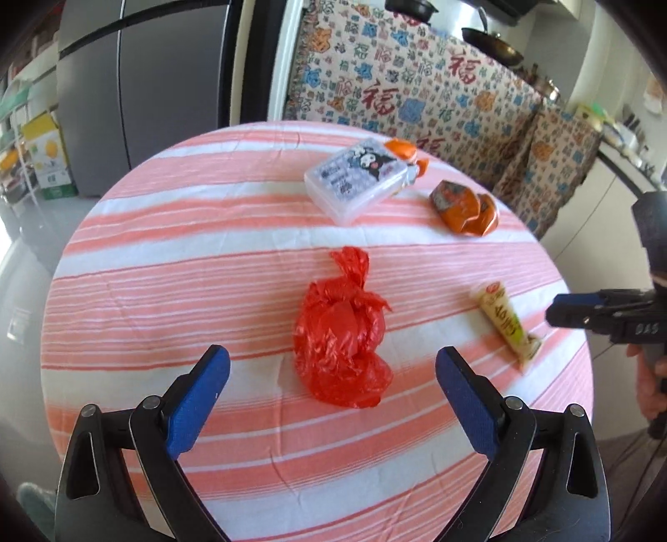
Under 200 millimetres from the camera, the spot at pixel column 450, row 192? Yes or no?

No

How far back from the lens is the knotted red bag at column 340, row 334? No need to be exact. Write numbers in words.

One hundred twenty-one millimetres

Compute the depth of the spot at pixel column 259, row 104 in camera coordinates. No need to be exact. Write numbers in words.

Six hundred thirty millimetres

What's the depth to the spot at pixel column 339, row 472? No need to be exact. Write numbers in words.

One hundred eight millimetres

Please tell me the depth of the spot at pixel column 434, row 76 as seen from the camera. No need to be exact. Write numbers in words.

Six hundred millimetres

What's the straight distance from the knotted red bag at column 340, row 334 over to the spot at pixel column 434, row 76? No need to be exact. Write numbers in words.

Eight hundred eighty-seven millimetres

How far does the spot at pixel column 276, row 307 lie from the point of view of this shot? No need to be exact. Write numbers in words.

One hundred sixty-six millimetres

